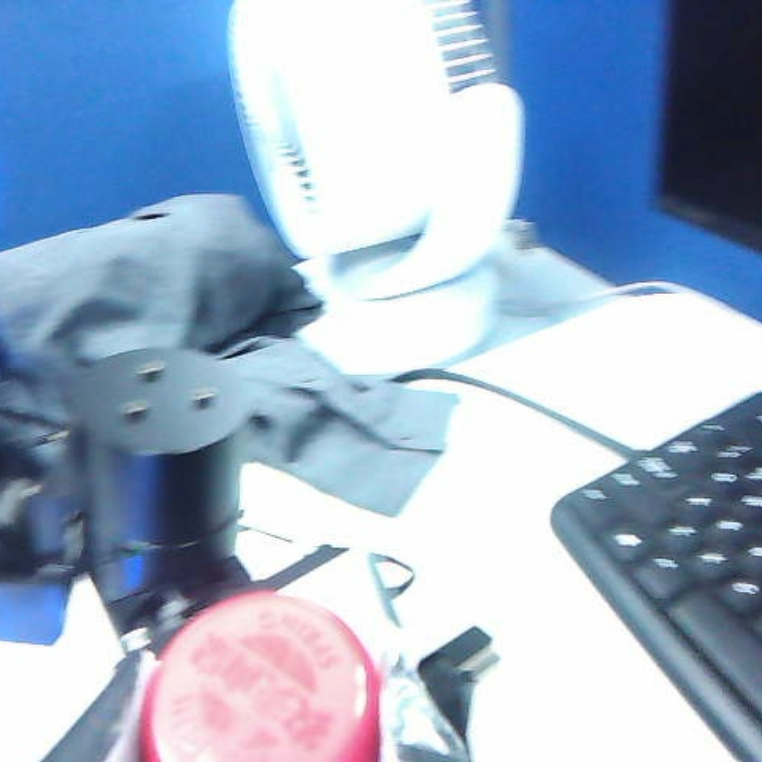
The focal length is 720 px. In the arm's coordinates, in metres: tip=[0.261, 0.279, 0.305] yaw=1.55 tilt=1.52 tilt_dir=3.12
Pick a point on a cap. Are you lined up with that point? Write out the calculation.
Cap: pixel (259, 686)
Going straight down, the gripper lands at: (265, 659)
Gap right in the picture: about 0.000 m
Gap up in the picture: about -0.006 m
Picture right, in the arm's axes = (cos(yaw), sin(yaw)) = (cos(1.55), sin(1.55)) = (0.021, 1.000)
Picture up, in the arm's axes = (-sin(yaw), cos(yaw)) = (-1.000, 0.021)
Move = gap right * picture right + gap up * picture up = 0.000 * (0.021, 1.000) + (-0.006) * (-1.000, 0.021) = (0.006, 0.000) m
Goal = tip + move = (0.261, 0.279) + (0.006, 0.000) = (0.267, 0.279) m
Length of the move = sqrt(0.006^2 + 0.000^2) = 0.006 m
Lined up (within 0.02 m)? 0.006 < 0.02, so yes
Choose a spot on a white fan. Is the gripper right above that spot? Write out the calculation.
White fan: pixel (370, 159)
Going straight down, the gripper lands at: (265, 659)
Gap right in the picture: about 0.017 m
Gap up in the picture: about 0.432 m
Picture right, in the arm's axes = (cos(yaw), sin(yaw)) = (cos(1.55), sin(1.55)) = (0.021, 1.000)
Picture up, in the arm's axes = (-sin(yaw), cos(yaw)) = (-1.000, 0.021)
Move = gap right * picture right + gap up * picture up = 0.017 * (0.021, 1.000) + 0.432 * (-1.000, 0.021) = (-0.432, 0.026) m
Goal = tip + move = (0.261, 0.279) + (-0.432, 0.026) = (-0.171, 0.305) m
Length of the move = sqrt((-0.432)^2 + 0.026^2) = 0.433 m
Lined up (within 0.02 m)? 0.433 >= 0.02, so no
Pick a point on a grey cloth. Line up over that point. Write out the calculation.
Grey cloth: pixel (135, 284)
Going straight down, the gripper lands at: (265, 659)
Gap right in the picture: about -0.145 m
Gap up in the picture: about 0.369 m
Picture right, in the arm's axes = (cos(yaw), sin(yaw)) = (cos(1.55), sin(1.55)) = (0.021, 1.000)
Picture up, in the arm's axes = (-sin(yaw), cos(yaw)) = (-1.000, 0.021)
Move = gap right * picture right + gap up * picture up = -0.145 * (0.021, 1.000) + 0.369 * (-1.000, 0.021) = (-0.372, -0.137) m
Goal = tip + move = (0.261, 0.279) + (-0.372, -0.137) = (-0.111, 0.142) m
Length of the move = sqrt((-0.372)^2 + (-0.137)^2) = 0.396 m
Already lined up (within 0.02 m)? 0.396 >= 0.02, so no
